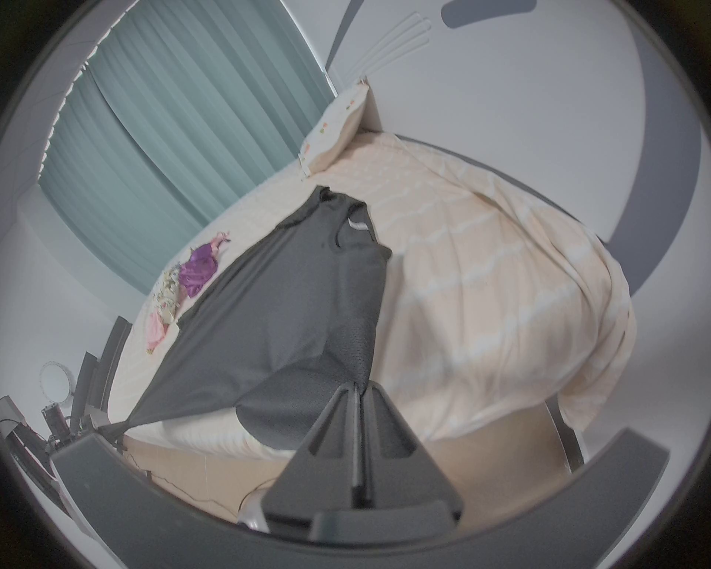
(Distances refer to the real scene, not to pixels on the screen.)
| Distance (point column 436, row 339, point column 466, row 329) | 0.031 m. |
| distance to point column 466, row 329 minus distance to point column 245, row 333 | -0.120 m. |
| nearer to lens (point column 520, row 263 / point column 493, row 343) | Point column 493, row 343. |
